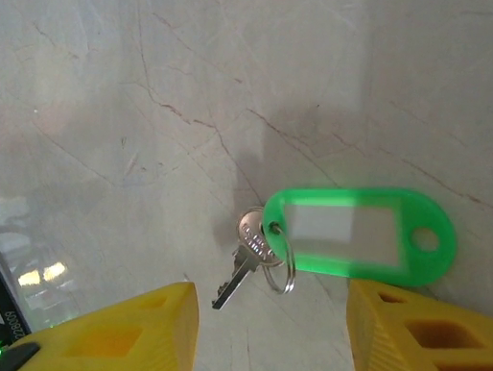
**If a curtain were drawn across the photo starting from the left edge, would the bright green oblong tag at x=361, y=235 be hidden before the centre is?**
No.

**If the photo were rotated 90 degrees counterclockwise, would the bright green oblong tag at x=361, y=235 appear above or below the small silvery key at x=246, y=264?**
Above.

